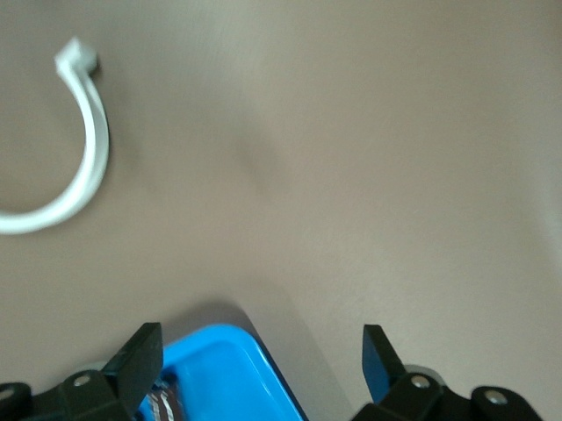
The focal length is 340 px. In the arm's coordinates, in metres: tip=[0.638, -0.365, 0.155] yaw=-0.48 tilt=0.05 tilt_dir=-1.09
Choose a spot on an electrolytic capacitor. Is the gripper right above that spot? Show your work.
Electrolytic capacitor: at (162, 408)
Going straight down, the gripper lands at: (265, 259)
Error right in the image ≈ -0.098 m
Error up in the image ≈ -0.133 m
Image right, in the arm's axes = (cos(yaw), sin(yaw)) = (cos(-0.48), sin(-0.48)) = (0.887, -0.462)
Image up, in the arm's axes = (-sin(yaw), cos(yaw)) = (0.462, 0.887)
Move = error right · image right + error up · image up = -0.098 · (0.887, -0.462) + (-0.133) · (0.462, 0.887) = (-0.148, -0.073) m
Goal = tip + move = (0.638, -0.365) + (-0.148, -0.073) = (0.490, -0.438) m
Distance to move = √((-0.148)² + (-0.073)²) = 0.165 m
Lined up (within 0.02 m)? 0.165 ≥ 0.02, so no
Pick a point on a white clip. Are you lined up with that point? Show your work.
White clip: at (97, 148)
Going straight down, the gripper lands at: (265, 259)
Error right in the image ≈ -0.140 m
Error up in the image ≈ 0.104 m
Image right, in the arm's axes = (cos(yaw), sin(yaw)) = (cos(-0.48), sin(-0.48)) = (0.887, -0.462)
Image up, in the arm's axes = (-sin(yaw), cos(yaw)) = (0.462, 0.887)
Move = error right · image right + error up · image up = -0.140 · (0.887, -0.462) + 0.104 · (0.462, 0.887) = (-0.076, 0.157) m
Goal = tip + move = (0.638, -0.365) + (-0.076, 0.157) = (0.562, -0.208) m
Distance to move = √((-0.076)² + 0.157²) = 0.174 m
Lined up (within 0.02 m)? 0.174 ≥ 0.02, so no
